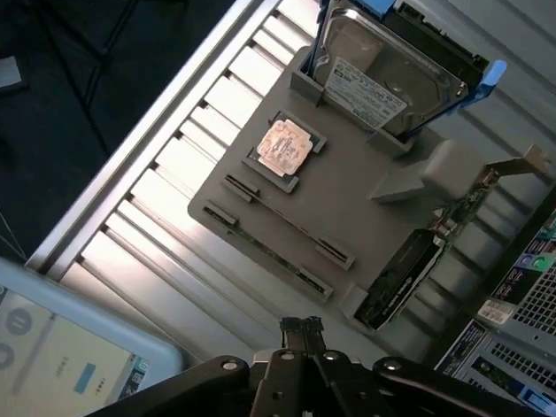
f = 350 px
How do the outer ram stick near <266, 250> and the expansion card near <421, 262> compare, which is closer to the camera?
The expansion card is in front.
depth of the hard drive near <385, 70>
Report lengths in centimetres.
It's 23 cm away.
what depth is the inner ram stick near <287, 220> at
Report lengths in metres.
I'd say 0.33 m.
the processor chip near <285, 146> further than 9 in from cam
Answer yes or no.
yes
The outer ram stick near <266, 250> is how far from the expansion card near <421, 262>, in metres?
Approximately 0.14 m.
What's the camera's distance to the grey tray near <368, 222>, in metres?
Around 0.34 m.
